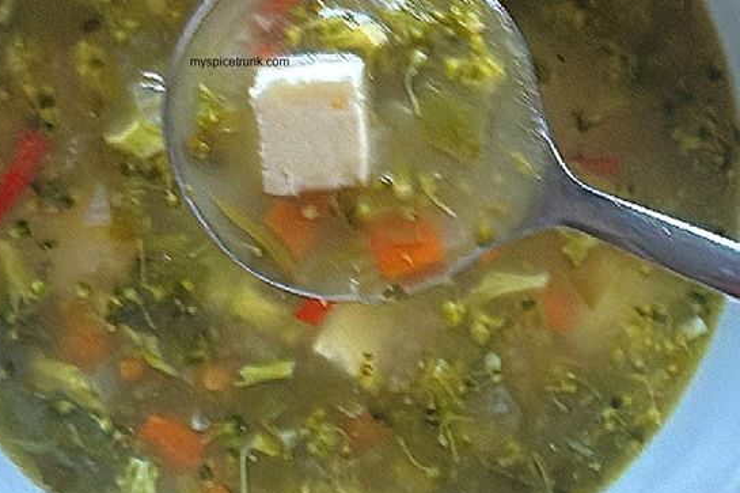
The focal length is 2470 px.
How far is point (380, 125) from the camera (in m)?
0.316
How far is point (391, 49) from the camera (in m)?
0.322
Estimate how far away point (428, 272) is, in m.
0.321
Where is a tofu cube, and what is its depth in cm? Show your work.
Position in the image: (311, 124)
Endpoints: (308, 190), (314, 56)
Span in the image = sqrt((314 - 308)^2 + (190 - 56)^2) = 134 px
Actual span ≈ 1.7 cm
Distance = focal length * actual span / span in the image = 2470 * 1.7 / 134 = 31.3 cm
